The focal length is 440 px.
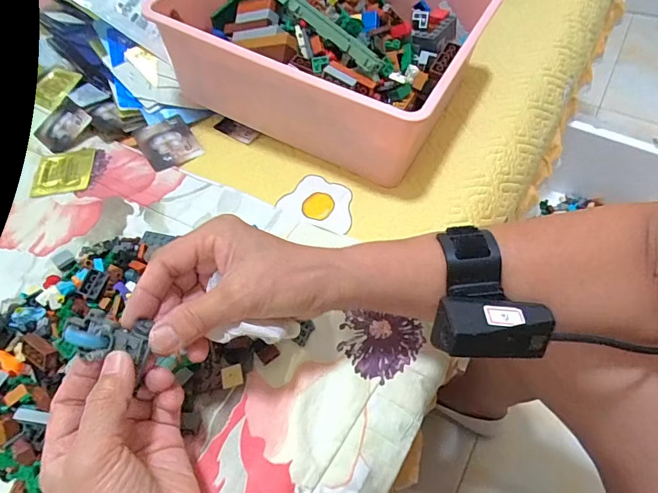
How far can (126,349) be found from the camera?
0.265 metres

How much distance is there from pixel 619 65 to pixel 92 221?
1441mm

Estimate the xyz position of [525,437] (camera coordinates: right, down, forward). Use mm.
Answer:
(330, 321, 735)

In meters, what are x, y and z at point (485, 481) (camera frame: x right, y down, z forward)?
(0.254, 0.382, 0.712)

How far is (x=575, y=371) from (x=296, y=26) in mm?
399

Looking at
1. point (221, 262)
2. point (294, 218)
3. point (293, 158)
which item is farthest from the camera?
point (293, 158)

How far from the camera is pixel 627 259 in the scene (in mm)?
281

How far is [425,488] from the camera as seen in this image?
701 mm

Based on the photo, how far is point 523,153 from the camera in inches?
20.02

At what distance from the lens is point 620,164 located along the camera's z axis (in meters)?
0.897

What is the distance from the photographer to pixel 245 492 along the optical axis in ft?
0.951

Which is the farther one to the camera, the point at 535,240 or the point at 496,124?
the point at 496,124

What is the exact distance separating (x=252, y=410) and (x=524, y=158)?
0.406 metres

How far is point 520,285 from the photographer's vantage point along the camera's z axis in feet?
0.936

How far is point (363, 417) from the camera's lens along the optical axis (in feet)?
1.075

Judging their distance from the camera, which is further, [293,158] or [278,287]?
[293,158]

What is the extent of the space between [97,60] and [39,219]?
0.205m

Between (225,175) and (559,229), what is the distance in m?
0.328

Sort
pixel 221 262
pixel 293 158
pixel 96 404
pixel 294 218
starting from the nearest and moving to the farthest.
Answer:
pixel 96 404 → pixel 221 262 → pixel 294 218 → pixel 293 158

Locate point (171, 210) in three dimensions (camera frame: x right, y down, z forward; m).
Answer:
(-0.161, -0.036, 0.447)

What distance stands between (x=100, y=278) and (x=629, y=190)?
1025 millimetres

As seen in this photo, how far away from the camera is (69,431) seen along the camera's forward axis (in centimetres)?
26.3

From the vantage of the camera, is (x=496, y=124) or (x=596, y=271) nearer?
(x=596, y=271)
